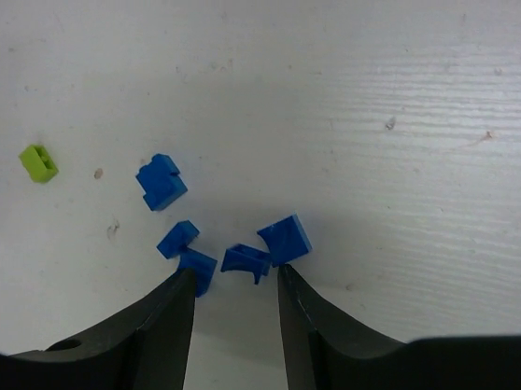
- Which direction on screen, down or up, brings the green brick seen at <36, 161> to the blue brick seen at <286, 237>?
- Down.
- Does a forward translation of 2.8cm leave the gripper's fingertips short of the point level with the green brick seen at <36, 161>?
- Yes.
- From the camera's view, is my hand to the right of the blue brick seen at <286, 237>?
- No.
